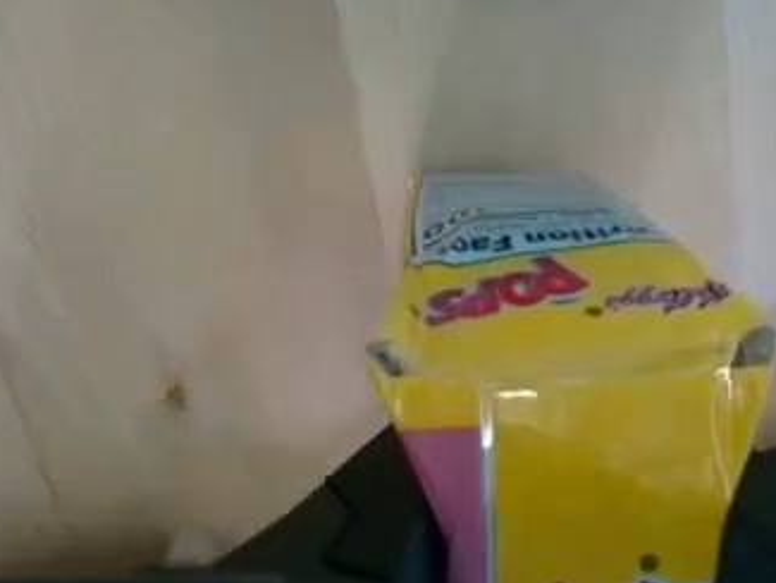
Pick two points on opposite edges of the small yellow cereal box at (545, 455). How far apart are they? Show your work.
Real span ≈ 3.2 cm
Edges: (396, 425), (735, 495)
Span in the image = √((735 − 396)² + (495 − 425)²) = 346 px
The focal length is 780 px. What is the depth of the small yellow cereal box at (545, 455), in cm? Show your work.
Distance = focal length × real span ÷ span in the image = 780 × 3.2 ÷ 346 = 7.2 cm
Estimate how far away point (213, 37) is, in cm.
17.2
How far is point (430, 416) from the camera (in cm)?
7.0
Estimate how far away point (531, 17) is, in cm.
18.4
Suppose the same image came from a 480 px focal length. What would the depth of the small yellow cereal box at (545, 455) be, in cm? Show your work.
Distance = focal length × real span ÷ span in the image = 480 × 3.2 ÷ 346 = 4.4 cm
